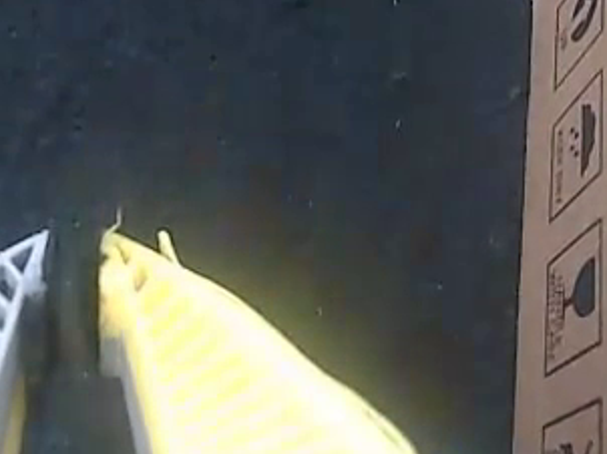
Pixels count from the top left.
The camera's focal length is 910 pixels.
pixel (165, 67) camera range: 20.5 centimetres
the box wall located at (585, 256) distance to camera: 17.2 centimetres
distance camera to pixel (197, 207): 19.4 centimetres
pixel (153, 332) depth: 11.4 centimetres
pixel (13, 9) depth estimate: 20.2 centimetres
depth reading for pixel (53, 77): 19.8 centimetres
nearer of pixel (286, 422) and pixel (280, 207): pixel (286, 422)
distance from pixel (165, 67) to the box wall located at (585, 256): 9.5 centimetres
